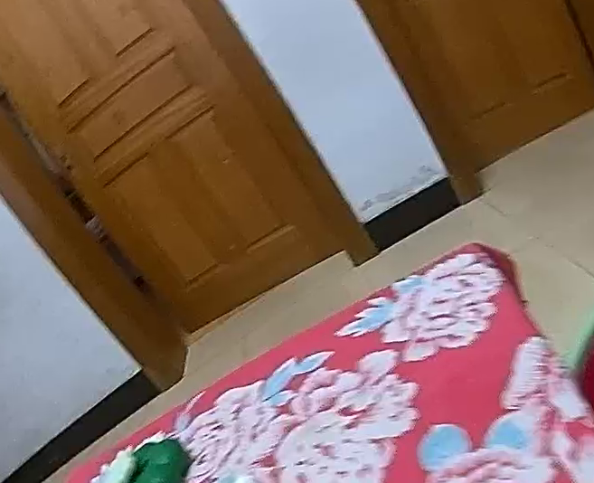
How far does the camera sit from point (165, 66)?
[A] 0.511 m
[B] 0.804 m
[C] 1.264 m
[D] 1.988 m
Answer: D
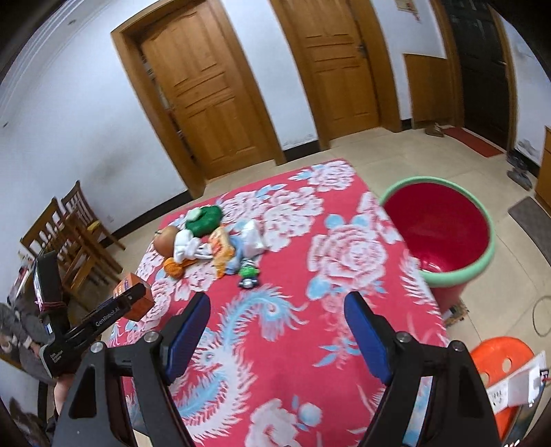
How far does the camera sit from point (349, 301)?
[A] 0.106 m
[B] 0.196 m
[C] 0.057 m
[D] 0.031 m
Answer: A
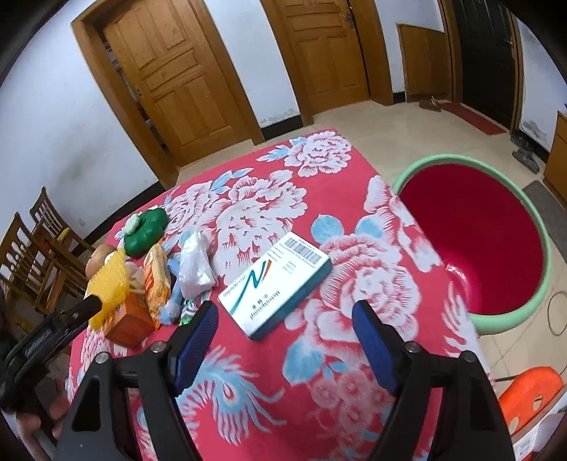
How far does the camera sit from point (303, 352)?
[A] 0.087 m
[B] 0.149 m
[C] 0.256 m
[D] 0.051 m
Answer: B
